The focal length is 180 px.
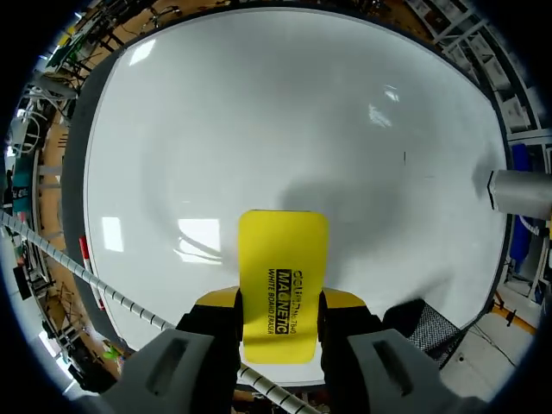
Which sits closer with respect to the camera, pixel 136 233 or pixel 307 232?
pixel 307 232

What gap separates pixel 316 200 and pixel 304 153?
4.5 cm

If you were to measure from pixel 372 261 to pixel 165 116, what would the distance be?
0.910 ft

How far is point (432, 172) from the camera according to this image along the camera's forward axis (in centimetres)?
16.2

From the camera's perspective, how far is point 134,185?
160mm

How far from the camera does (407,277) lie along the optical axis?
17.3cm

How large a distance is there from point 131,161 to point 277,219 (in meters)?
0.199

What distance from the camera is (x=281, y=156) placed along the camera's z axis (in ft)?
0.525

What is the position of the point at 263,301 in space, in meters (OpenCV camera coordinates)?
(-0.009, 0.048, 0.088)

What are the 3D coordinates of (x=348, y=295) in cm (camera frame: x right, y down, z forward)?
(3.5, 4.4, 8.2)

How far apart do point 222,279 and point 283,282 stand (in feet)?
0.354

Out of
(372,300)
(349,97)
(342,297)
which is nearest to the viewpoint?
(342,297)

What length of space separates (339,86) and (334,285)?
0.211 meters

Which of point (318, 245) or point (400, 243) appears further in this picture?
point (400, 243)

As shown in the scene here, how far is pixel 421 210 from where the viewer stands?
0.166m

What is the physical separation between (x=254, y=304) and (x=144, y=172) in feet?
0.596

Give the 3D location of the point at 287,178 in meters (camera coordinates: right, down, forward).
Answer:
(0.006, -0.029, 0.162)

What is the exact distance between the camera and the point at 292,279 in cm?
8.8

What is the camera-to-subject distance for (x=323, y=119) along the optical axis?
15.7cm

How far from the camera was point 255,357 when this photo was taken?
0.087 meters

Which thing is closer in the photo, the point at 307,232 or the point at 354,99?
the point at 307,232

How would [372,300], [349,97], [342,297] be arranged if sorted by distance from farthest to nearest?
[372,300] → [349,97] → [342,297]

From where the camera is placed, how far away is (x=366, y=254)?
169mm
